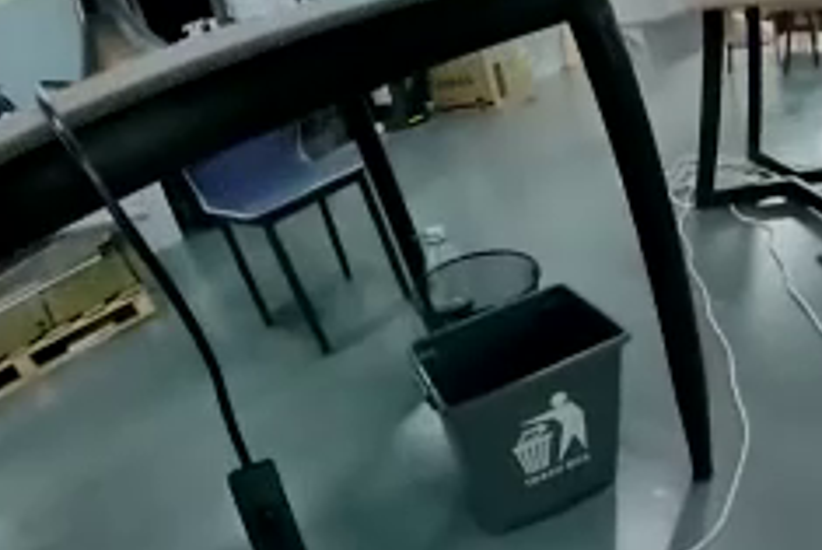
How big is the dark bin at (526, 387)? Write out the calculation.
Physical span ≈ 31.3 cm
Edges: (504, 307), (578, 500)
Span in the image = sqrt((578 - 504)^2 + (500 - 307)^2) = 207 px
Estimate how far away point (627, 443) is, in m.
0.824
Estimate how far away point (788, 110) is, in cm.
194.1
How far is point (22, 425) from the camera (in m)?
1.672
